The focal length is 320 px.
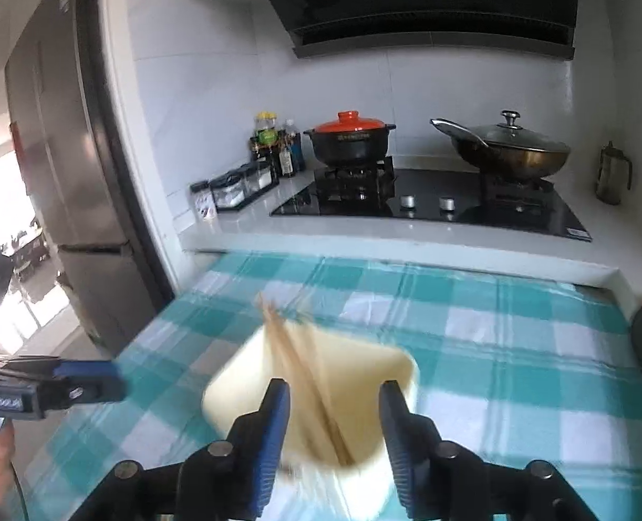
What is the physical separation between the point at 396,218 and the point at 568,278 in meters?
0.378

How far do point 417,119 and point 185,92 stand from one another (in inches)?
28.64

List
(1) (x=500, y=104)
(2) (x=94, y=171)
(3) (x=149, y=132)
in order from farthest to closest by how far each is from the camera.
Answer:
(1) (x=500, y=104) > (2) (x=94, y=171) > (3) (x=149, y=132)

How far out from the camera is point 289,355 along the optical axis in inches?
11.84

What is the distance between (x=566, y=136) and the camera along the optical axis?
2.527 feet

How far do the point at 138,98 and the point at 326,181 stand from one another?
55.2 cm

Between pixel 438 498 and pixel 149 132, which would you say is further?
pixel 149 132

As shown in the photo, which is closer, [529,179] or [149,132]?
[529,179]

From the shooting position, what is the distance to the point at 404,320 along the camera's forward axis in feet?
1.569

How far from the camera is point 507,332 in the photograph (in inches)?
16.32

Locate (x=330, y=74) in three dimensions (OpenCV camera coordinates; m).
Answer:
(0.028, -0.661, 1.006)

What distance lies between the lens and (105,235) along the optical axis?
2.963 ft

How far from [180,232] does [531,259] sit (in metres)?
0.840

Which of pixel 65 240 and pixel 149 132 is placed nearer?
pixel 149 132

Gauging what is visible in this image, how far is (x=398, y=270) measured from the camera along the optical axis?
0.592 meters

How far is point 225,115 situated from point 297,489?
1.033 metres

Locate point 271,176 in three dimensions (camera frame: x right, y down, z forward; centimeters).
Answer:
(-16.4, -28.4, 105.3)

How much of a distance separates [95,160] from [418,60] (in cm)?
102.0

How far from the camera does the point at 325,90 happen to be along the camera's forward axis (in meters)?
1.042

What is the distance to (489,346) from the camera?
399 millimetres

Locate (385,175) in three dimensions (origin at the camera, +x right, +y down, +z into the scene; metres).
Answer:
(0.175, -0.238, 0.862)

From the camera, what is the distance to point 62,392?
0.133 metres

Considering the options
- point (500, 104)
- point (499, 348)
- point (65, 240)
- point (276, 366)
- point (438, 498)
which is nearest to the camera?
point (438, 498)
